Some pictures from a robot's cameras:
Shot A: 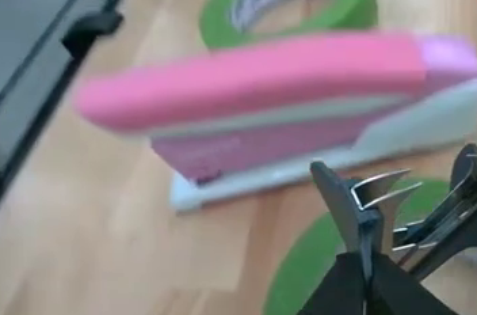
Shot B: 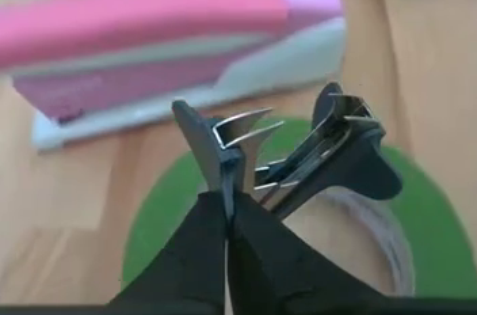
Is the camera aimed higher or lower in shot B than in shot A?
lower
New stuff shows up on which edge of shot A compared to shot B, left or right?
left
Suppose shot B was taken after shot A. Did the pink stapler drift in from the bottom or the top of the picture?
the bottom
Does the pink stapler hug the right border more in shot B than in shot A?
no
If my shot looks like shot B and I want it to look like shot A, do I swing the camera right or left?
left
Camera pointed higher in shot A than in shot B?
yes
